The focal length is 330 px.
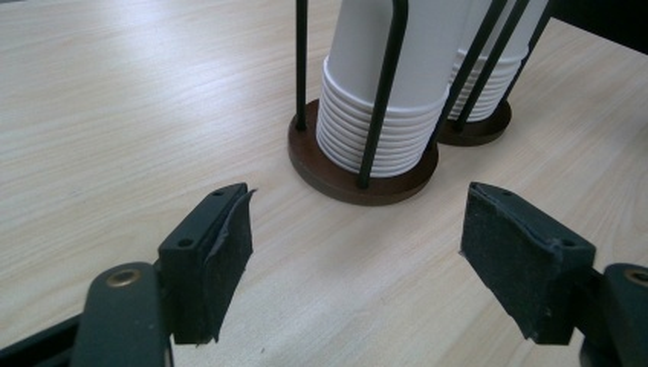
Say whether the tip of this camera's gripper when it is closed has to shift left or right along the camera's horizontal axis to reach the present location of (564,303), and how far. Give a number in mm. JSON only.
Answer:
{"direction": "right", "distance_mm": 41}

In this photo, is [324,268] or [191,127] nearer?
[324,268]

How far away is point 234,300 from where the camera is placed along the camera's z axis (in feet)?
0.540

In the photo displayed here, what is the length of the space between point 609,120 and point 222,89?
0.355m

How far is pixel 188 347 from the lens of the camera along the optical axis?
0.149m

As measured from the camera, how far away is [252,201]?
0.675 ft

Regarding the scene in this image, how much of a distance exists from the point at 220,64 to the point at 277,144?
11.9cm

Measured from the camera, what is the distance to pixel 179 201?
200 mm

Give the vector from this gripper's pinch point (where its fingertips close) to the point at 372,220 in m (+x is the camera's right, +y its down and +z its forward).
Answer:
(0.020, 0.015, 0.091)

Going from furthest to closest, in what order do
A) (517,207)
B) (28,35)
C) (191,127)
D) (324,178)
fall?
(28,35), (191,127), (324,178), (517,207)

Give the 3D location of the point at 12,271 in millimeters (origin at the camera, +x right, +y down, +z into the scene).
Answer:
(-154, 43, 163)

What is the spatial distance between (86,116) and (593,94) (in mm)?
464

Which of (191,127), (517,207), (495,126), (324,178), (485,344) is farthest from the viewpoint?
(495,126)

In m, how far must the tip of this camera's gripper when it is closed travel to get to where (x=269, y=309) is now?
0.082

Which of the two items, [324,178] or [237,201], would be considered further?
[324,178]

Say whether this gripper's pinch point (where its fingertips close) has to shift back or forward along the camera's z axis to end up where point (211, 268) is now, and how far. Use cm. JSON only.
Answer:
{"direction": "back", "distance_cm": 4.4}

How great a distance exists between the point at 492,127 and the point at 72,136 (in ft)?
1.016

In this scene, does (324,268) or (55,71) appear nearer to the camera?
(324,268)

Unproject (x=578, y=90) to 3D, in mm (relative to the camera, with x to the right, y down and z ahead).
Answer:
(263, -96, 340)

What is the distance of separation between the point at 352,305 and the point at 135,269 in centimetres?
12.4

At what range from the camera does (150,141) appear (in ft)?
0.754

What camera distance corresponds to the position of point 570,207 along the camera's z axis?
229 mm

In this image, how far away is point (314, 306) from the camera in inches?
6.56

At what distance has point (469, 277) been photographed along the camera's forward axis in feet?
0.610

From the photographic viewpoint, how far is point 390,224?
0.204 metres

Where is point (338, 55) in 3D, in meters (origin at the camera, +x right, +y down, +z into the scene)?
(0.008, -0.068, 0.177)

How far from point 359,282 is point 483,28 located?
0.148 m
